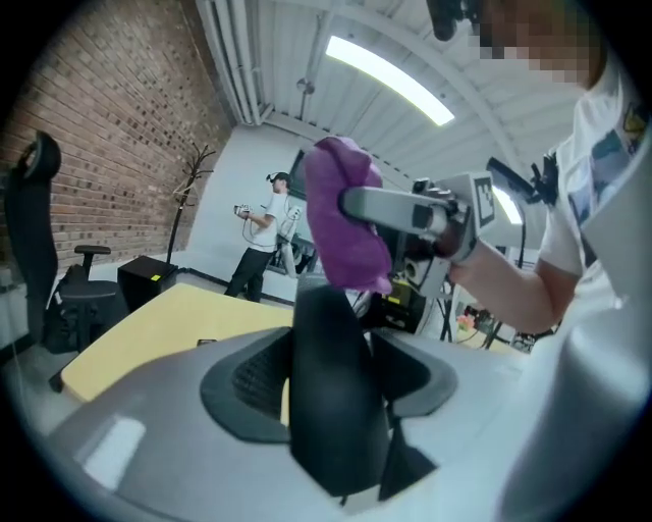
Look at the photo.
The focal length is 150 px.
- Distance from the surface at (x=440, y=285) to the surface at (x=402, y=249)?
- 6 cm.
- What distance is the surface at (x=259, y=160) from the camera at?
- 200 cm.
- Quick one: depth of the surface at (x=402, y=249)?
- 18 cm.
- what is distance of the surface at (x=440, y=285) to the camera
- 16 cm.
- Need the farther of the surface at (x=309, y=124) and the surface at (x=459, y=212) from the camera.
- The surface at (x=309, y=124).
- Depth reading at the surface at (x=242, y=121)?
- 165 cm.
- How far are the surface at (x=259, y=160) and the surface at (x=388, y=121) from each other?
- 188 cm.
